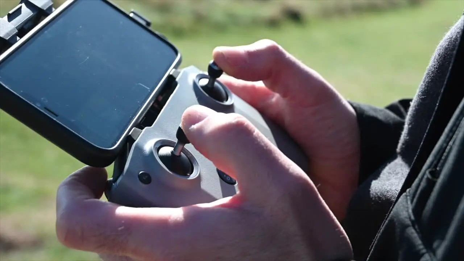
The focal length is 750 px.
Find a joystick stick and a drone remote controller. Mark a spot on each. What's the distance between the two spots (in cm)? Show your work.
Joystick stick: at (177, 155), depth: about 43.0 cm
Drone remote controller: at (176, 157), depth: about 43.0 cm
Difference across the image: about 0.1 cm
Depth difference = 43.0 - 43.0 = 0.0 cm
Total distance = sqrt(difference across the image^2 + depth difference^2) = sqrt(0.1^2 + 0.0^2) = 0.1 cm
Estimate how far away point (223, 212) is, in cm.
39.1
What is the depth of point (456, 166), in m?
0.357
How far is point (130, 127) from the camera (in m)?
0.444
